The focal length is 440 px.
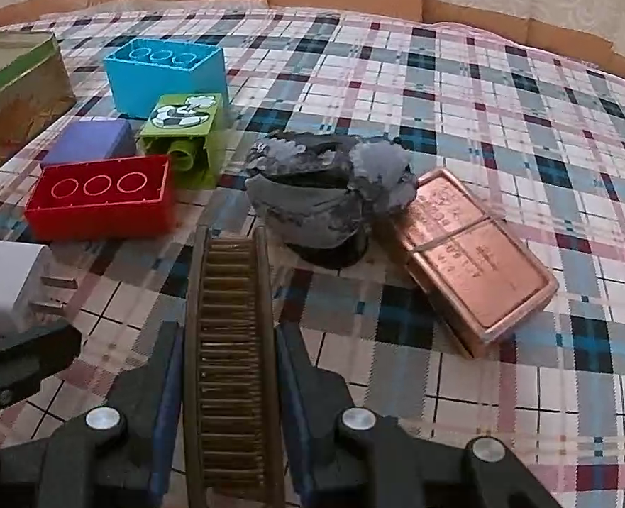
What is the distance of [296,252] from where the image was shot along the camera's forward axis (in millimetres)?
175

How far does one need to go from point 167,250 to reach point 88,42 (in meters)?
0.28

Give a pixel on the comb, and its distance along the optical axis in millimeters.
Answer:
(234, 372), 106 millimeters

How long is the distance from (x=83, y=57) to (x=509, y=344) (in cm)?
36.3

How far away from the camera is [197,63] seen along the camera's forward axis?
0.708 ft

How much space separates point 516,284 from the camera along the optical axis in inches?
5.74

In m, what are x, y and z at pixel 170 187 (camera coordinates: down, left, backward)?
(-0.028, 0.059, -0.175)

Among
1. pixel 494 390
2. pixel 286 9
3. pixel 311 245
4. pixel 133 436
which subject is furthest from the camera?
pixel 286 9

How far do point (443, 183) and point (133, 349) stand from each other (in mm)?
138

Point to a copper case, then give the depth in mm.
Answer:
(476,259), 153 mm

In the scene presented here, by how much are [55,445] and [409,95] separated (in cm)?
26.2

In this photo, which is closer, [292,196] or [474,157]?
[292,196]

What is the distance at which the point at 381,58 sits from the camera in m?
0.29

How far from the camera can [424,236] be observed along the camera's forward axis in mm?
161

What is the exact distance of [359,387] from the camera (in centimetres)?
14.0

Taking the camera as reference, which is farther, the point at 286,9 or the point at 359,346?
the point at 286,9

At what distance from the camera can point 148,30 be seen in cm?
33.5

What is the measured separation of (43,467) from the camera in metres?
0.06

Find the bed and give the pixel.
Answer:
(611, 301)

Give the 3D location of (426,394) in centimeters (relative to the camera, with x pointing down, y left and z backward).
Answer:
(4.7, -3.9, -13.8)
